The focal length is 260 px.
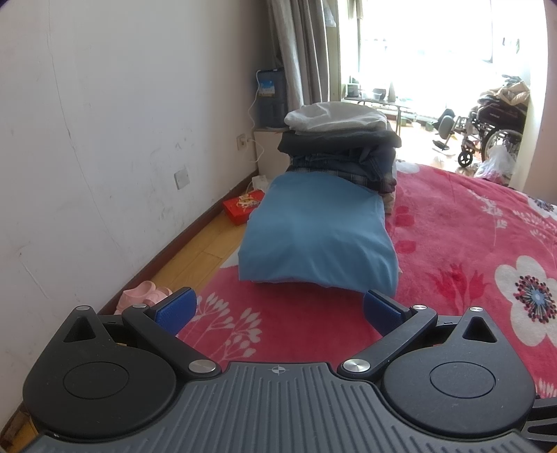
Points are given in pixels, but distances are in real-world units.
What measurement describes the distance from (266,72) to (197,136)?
1.811ft

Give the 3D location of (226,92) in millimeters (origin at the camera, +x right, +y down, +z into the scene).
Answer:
(-277, -674, 1151)

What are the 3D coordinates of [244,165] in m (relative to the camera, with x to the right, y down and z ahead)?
(-0.211, -0.358, 1.445)

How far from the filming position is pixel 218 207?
1.330 metres

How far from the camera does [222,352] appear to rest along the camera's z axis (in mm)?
268

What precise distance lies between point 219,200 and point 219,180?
0.344 ft

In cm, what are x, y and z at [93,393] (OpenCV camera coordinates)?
(-4.6, 4.0, 4.1)

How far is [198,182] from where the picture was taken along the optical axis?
115.1 centimetres

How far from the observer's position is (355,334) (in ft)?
0.906

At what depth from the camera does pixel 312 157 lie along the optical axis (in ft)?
1.530

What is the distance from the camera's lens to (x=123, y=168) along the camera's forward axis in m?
0.773

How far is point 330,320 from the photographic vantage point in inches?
11.58

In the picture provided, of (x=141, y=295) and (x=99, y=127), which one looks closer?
(x=99, y=127)

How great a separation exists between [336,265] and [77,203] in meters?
0.798

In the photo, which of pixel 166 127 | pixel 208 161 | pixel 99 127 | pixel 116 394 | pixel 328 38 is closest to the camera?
pixel 116 394

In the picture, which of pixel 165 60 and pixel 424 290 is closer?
pixel 424 290

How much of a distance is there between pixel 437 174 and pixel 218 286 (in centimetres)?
60.3

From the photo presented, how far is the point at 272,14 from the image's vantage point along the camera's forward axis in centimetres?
111.6

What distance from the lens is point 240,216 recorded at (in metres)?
1.264

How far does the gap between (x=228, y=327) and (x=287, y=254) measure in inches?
4.51

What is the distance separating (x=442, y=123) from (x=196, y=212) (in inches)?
82.71

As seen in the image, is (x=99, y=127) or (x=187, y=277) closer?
(x=99, y=127)

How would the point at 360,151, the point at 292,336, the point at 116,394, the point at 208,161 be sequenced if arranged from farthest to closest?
the point at 208,161 > the point at 360,151 > the point at 292,336 > the point at 116,394
